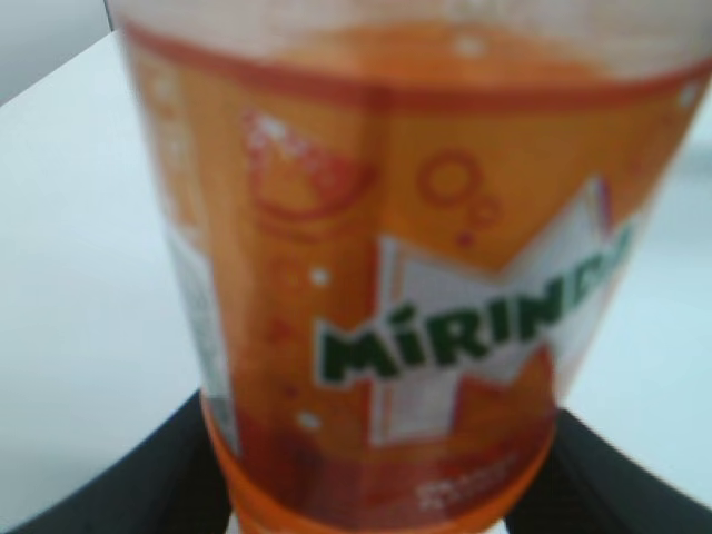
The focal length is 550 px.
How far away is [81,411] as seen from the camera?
186 millimetres

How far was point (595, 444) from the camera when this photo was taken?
88 mm

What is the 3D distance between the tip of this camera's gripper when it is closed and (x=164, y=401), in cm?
10.2

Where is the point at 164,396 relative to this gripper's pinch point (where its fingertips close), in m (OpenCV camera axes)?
(-0.070, 0.017, 0.074)

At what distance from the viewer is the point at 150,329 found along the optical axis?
0.222 m

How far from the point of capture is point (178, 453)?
0.085m

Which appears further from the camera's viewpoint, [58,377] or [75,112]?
[75,112]

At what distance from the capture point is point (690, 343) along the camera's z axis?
237 mm

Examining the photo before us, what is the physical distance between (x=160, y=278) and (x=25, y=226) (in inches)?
3.51

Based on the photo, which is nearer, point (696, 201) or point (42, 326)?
point (42, 326)

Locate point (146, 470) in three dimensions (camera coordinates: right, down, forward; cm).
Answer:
(-3.1, 3.2, 8.0)

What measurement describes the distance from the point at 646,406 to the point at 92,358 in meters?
0.209

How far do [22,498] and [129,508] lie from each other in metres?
0.123

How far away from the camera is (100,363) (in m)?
0.204

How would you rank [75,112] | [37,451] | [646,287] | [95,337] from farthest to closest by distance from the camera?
[75,112]
[646,287]
[95,337]
[37,451]

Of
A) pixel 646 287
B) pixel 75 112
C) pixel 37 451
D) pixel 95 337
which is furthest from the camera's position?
pixel 75 112

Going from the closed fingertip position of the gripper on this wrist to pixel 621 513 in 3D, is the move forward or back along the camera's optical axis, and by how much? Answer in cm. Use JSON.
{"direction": "back", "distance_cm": 5.1}

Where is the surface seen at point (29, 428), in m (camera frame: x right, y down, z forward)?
(-0.107, 0.059, 0.181)

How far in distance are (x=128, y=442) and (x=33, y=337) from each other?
0.069m

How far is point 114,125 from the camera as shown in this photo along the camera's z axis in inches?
14.89

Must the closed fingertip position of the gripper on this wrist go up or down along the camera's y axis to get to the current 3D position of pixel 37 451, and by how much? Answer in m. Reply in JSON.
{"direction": "down", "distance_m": 0.029}

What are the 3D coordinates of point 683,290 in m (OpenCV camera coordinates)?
(0.156, 0.020, 0.263)

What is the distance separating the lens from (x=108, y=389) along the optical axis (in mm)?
193

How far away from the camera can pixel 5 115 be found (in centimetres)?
39.1

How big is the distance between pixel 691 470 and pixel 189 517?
0.175 meters

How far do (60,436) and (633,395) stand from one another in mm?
206

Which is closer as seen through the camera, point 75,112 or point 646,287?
point 646,287
